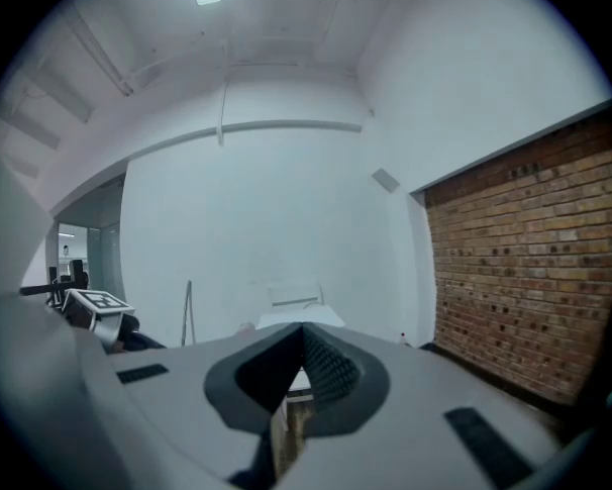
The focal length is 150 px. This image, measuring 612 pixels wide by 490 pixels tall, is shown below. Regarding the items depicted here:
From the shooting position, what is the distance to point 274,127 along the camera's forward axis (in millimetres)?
1067

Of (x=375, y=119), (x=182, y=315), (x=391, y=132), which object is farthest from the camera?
(x=375, y=119)

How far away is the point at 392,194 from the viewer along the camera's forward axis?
1162 mm

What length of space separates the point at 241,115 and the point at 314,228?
111.9cm

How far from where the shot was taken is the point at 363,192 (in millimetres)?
1147

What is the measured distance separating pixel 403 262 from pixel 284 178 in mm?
1158

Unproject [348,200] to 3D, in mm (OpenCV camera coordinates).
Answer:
(328, -340, 1121)

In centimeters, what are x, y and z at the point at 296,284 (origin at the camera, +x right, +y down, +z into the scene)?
(-6.4, 26.5, 100.6)

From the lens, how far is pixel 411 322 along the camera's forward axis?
1039 millimetres

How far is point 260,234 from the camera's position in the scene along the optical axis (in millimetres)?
1004

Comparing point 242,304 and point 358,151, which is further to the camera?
point 358,151

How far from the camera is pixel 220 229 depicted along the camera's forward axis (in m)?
0.964

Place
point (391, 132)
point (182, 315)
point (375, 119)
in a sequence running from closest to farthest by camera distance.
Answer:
point (182, 315), point (391, 132), point (375, 119)

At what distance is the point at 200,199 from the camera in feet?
3.118

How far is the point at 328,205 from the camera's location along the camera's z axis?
109.1cm

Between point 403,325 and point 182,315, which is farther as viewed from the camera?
point 403,325

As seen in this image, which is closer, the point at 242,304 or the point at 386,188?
the point at 242,304

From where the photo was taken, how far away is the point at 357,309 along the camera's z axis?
107.7 cm

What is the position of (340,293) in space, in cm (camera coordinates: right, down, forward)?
(25.2, 35.1, 106.4)

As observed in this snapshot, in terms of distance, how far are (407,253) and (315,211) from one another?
2.619 feet

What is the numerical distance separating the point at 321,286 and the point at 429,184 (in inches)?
41.39

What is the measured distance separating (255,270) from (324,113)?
142.4 cm

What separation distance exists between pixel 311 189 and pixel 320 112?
0.760 meters
